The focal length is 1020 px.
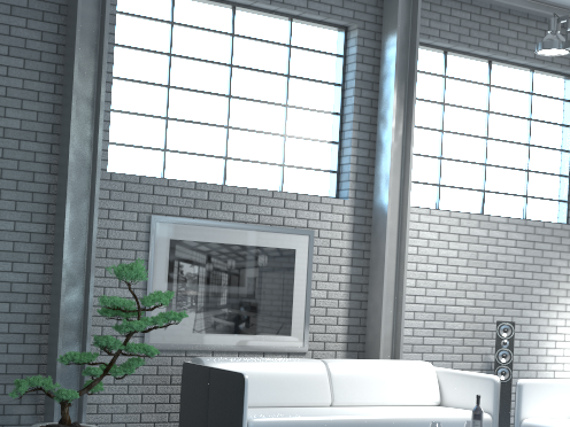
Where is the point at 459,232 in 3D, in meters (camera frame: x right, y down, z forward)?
(1.56, 0.18, 9.32)

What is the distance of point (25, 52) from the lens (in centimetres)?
717

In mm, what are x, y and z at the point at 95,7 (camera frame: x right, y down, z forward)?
(-1342, -1460, 7246)

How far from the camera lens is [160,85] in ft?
26.0

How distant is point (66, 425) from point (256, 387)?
4.91 feet

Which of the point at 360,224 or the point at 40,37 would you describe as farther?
the point at 360,224

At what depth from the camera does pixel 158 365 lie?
7.63 metres

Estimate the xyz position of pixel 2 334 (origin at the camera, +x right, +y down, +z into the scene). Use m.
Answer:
(-1.97, 0.85, 6.99)

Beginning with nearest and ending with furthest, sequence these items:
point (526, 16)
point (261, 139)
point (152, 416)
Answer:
point (152, 416)
point (261, 139)
point (526, 16)

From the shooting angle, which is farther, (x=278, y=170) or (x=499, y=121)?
(x=499, y=121)

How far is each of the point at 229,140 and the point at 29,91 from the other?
1774 millimetres

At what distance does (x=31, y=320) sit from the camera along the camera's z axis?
711 cm

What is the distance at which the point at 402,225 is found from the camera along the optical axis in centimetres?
865

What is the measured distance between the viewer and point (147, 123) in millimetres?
7886

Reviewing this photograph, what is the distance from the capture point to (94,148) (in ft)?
23.5

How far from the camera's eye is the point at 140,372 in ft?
24.8

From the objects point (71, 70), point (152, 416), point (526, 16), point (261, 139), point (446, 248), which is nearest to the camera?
point (71, 70)

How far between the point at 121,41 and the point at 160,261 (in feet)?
5.58

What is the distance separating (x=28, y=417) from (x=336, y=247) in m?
2.95

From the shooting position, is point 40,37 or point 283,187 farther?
point 283,187

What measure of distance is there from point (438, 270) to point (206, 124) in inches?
100

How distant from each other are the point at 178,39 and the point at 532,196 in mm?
3999

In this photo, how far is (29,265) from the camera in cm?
712
